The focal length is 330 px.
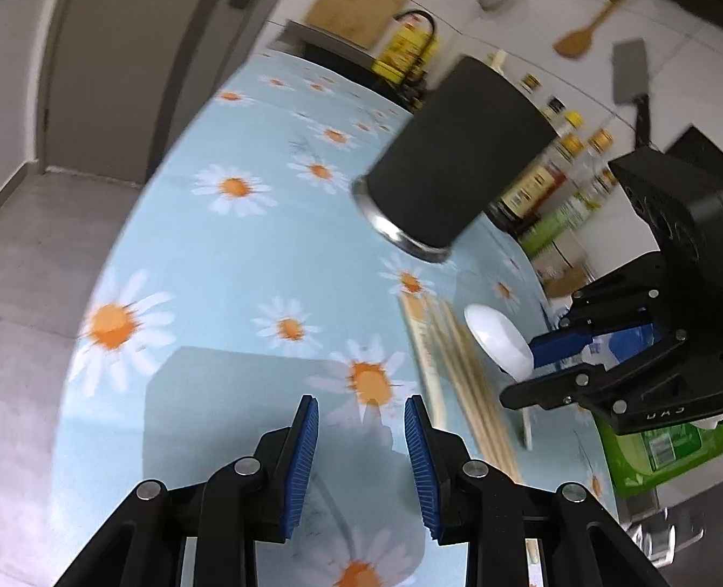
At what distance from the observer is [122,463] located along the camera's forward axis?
0.291 ft

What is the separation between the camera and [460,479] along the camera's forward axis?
7.2 centimetres

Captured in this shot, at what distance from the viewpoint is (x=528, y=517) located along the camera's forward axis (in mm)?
59

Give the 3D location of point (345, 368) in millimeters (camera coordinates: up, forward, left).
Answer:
(-40, 176, 9)

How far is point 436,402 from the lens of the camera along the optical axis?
194mm

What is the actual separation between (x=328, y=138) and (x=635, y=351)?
441 millimetres

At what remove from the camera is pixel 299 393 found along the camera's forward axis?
0.499ft

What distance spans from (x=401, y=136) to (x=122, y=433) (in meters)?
0.280

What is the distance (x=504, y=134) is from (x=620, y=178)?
0.381 feet

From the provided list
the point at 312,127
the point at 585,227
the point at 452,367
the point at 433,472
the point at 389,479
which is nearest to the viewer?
the point at 433,472

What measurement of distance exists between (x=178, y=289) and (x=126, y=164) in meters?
1.493

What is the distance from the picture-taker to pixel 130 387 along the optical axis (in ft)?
0.356

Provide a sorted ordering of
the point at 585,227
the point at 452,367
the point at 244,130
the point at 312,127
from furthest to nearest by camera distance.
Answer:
the point at 585,227 → the point at 312,127 → the point at 244,130 → the point at 452,367

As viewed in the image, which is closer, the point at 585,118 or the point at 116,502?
the point at 116,502

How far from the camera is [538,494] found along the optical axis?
0.066 meters

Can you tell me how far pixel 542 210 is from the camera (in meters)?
0.482

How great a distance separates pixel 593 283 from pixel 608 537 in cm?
19.0

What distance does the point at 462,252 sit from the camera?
1.157 feet

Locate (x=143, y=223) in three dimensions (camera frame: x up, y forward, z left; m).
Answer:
(0.043, 0.158, 0.124)

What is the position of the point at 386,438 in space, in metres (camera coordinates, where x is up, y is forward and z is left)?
(-0.075, 0.161, -0.013)

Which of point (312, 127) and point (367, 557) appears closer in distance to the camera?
point (367, 557)

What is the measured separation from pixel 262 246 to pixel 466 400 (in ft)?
0.548

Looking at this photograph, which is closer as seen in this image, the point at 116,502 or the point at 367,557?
the point at 116,502
